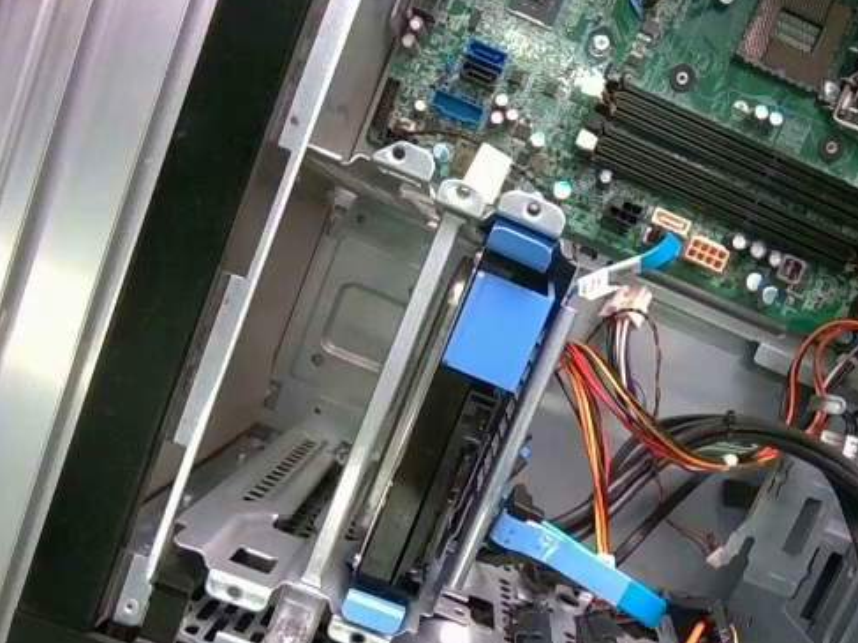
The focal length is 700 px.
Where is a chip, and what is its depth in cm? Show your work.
Position in the image: (798, 25)
Endpoints: (756, 11), (837, 50)
Span in the image = √((837 - 756)² + (50 - 11)²) = 90 px
Physical span ≈ 4.1 cm
Distance from the camera = focal length · physical span / span in the image = 700 · 4.1 / 90 = 31.9 cm
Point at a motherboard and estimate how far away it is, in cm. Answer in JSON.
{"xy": [654, 87], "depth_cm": 31.0}
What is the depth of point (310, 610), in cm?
19.5
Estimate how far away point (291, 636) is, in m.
0.193
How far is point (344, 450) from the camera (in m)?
0.329
